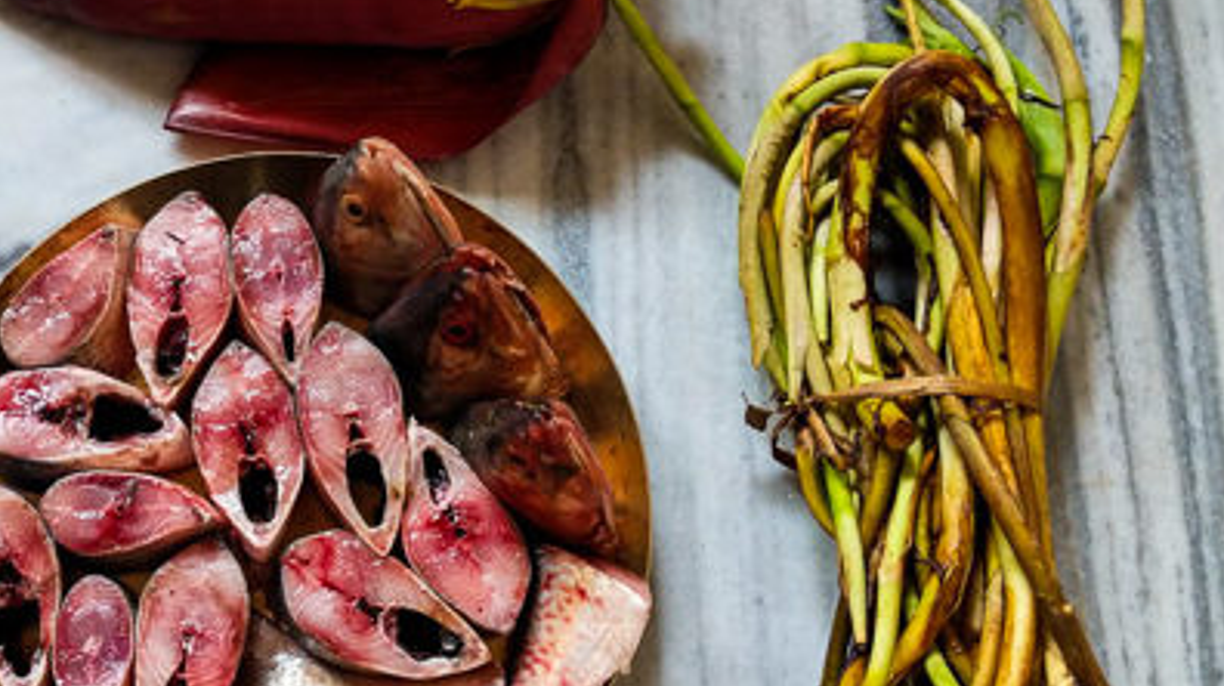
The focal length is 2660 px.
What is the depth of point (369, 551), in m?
0.939
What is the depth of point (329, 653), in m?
0.933
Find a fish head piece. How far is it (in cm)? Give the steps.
Pixel: (471, 332)
Opposite edges: (397, 298), (564, 378)
Size in pixels = sqrt((564 - 397)**2 + (378 - 298)**2) = 185 px
Real size ~ 6.5 cm
Distance from the camera = focal length * real size / size in pixels = 2660 * 6.5 / 185 = 93.5 cm
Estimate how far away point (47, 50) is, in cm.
101.9
